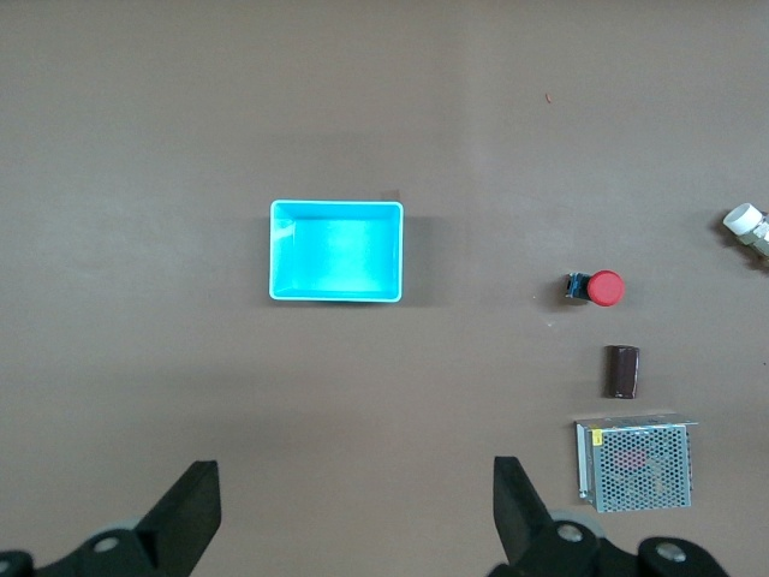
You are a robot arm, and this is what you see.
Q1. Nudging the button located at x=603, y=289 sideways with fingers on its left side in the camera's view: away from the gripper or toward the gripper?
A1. Away from the gripper.

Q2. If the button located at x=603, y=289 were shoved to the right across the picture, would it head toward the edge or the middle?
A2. The edge.

